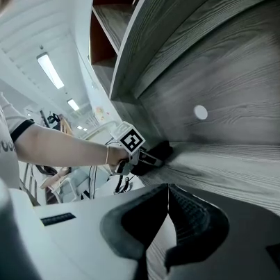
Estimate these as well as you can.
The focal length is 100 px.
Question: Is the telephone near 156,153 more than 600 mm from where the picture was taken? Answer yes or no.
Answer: No.

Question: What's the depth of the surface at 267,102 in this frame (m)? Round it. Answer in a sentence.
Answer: Relative to the camera, the surface at 267,102 sits at a depth of 0.10 m.

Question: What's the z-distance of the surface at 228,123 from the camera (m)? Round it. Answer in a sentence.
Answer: From the lens, the surface at 228,123 is about 0.20 m away.

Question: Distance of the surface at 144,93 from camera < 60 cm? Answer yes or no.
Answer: Yes.

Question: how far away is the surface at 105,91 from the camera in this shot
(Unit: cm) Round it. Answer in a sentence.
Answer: The surface at 105,91 has a depth from the camera of 48 cm.

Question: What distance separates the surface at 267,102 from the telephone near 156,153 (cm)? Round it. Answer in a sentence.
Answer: Measured point to point, the surface at 267,102 and the telephone near 156,153 are 36 cm apart.

